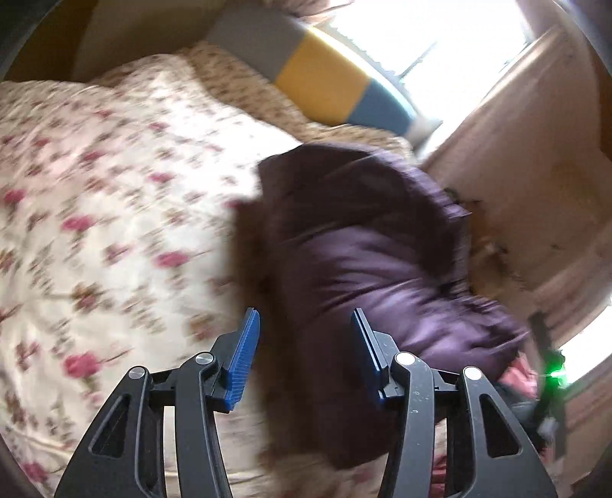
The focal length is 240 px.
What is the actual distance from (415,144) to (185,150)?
153.2 cm

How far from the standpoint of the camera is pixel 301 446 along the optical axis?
15.2cm

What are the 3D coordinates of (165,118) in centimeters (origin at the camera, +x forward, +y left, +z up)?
(26.6, 21.2, 20.7)

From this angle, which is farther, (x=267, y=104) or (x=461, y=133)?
(x=461, y=133)

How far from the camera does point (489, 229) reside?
152.6cm

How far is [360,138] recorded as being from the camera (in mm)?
1014

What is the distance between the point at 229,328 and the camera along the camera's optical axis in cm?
18.7

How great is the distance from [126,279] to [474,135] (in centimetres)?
171.6

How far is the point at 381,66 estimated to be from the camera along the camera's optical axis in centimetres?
96.7

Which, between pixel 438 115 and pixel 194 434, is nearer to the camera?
pixel 194 434

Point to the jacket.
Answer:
(367, 261)

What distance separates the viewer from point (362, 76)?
0.826 m

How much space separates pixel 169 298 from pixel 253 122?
57.2 centimetres

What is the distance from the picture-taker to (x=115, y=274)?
0.142m

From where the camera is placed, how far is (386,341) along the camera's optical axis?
0.085 metres

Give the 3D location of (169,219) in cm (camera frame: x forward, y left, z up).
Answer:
(20.3, 13.4, 3.6)

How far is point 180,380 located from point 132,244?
15.8 centimetres

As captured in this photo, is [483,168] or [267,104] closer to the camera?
[267,104]
